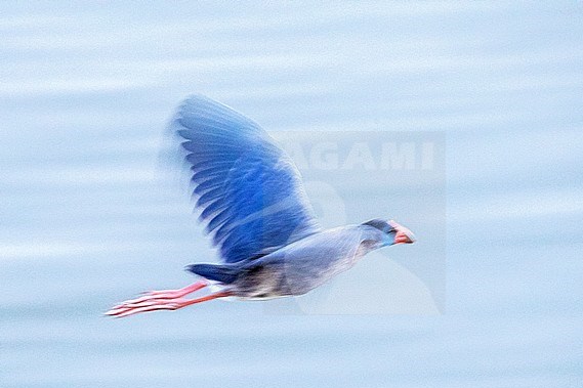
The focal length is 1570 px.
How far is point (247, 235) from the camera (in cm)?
216.5
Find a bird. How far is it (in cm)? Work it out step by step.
Pixel: (255, 215)
Edges: (172, 126), (323, 283)
Size in pixels = √((323 − 172)² + (283 − 126)²) = 218 px
True size ≈ 30.0 cm
Depth = focal length × true size ÷ size in pixels = 1570 × 30.0 ÷ 218 = 216.1 cm
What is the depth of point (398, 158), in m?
2.504
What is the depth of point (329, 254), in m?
2.090
